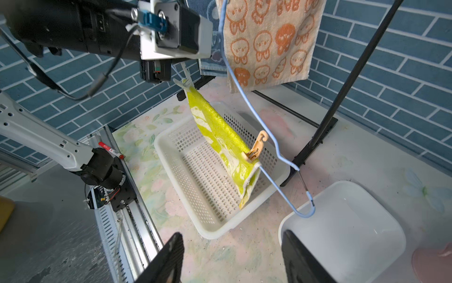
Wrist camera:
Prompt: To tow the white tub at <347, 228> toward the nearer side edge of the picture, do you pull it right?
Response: yes

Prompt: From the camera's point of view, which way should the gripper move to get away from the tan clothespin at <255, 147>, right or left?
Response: left

